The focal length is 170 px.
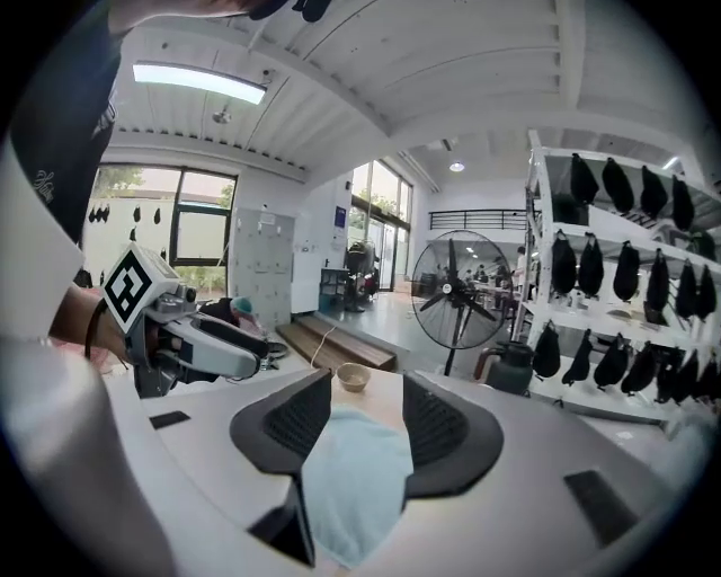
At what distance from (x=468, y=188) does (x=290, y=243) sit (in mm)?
6972

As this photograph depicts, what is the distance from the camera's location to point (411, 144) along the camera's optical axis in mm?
1582

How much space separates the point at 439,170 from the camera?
5.749 m

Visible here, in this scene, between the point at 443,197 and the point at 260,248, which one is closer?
the point at 260,248

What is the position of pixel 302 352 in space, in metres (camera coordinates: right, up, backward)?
(-0.755, -0.810, -1.945)

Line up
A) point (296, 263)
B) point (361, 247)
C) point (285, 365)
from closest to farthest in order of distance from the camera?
point (285, 365)
point (296, 263)
point (361, 247)

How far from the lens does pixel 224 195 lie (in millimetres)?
2213

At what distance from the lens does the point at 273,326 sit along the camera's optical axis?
2.523 m

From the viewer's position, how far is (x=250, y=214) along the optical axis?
205.2 cm

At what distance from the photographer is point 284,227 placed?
2463 millimetres

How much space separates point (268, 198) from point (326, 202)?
123.4cm

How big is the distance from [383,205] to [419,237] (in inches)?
88.58

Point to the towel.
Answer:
(349, 479)

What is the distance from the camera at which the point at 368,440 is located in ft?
1.057

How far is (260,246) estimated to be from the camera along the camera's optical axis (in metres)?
2.246

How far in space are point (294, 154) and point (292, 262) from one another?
5.997 feet

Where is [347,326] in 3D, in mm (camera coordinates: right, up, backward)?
(-240, -584, -2439)

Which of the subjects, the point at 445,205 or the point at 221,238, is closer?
the point at 221,238
